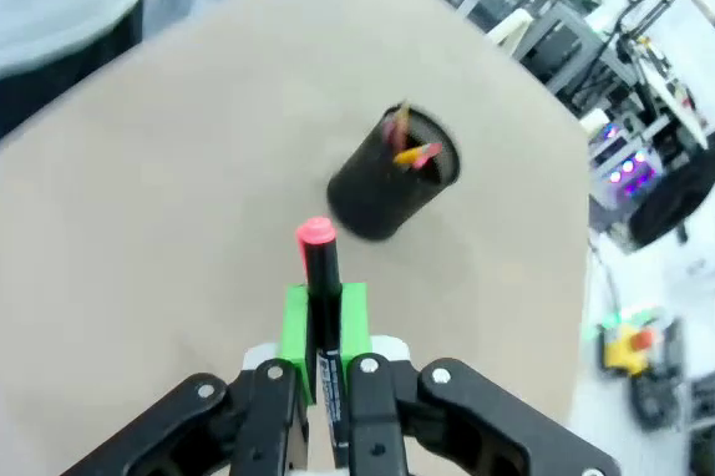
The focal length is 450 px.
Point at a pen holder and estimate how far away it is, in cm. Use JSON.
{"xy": [376, 195], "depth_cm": 37.4}
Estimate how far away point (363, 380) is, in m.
0.10
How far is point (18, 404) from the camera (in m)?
0.22
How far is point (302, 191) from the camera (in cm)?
41.6
